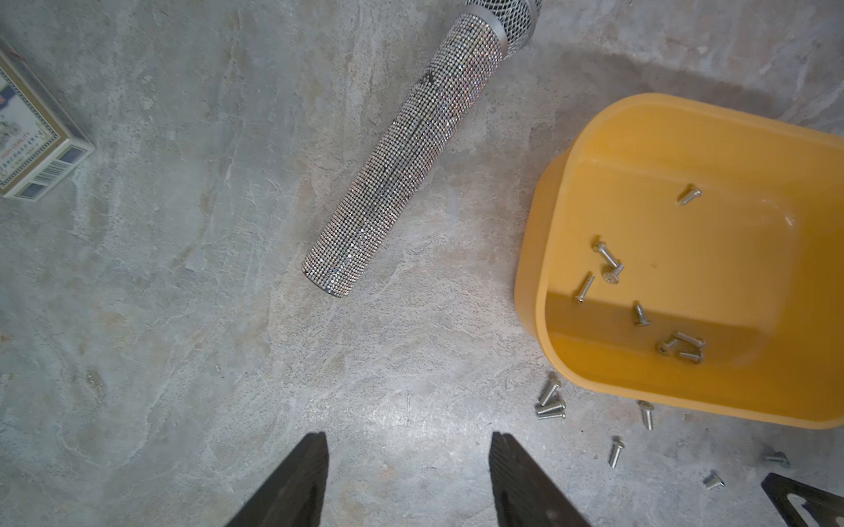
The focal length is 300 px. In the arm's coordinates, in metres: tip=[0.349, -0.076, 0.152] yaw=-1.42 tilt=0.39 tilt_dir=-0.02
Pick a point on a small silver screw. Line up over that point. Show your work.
Small silver screw: at (693, 191)
Spot straight below the gripper: (400, 325)
Offset right in the image ≈ 0.226 m
Offset up in the image ≈ 0.099 m
Image right, in the arm's axes = (cos(yaw), sin(yaw)) = (cos(-1.42), sin(-1.42)) = (0.150, -0.989)
Image up, in the arm's axes = (-sin(yaw), cos(yaw)) = (0.989, 0.150)
Move = offset right · image right + offset up · image up = 0.226 · (0.150, -0.989) + 0.099 · (0.989, 0.150) = (0.132, -0.209) m
New position = tip + move = (0.349, -0.076) + (0.132, -0.209) = (0.481, -0.285) m
Distance to move = √(0.132² + (-0.209)²) = 0.247 m
Lined up before moving (within 0.02 m)? 0.247 ≥ 0.02, so no
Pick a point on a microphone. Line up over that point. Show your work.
Microphone: at (493, 26)
Spot straight below the gripper: (400, 325)
Offset right in the image ≈ 0.055 m
Offset up in the image ≈ 0.182 m
Image right, in the arm's axes = (cos(yaw), sin(yaw)) = (cos(-1.42), sin(-1.42)) = (0.150, -0.989)
Image up, in the arm's axes = (-sin(yaw), cos(yaw)) = (0.989, 0.150)
Move = offset right · image right + offset up · image up = 0.055 · (0.150, -0.989) + 0.182 · (0.989, 0.150) = (0.188, -0.027) m
New position = tip + move = (0.349, -0.076) + (0.188, -0.027) = (0.537, -0.103) m
Distance to move = √(0.188² + (-0.027)²) = 0.190 m
Lined up before moving (within 0.02 m)? 0.190 ≥ 0.02, so no
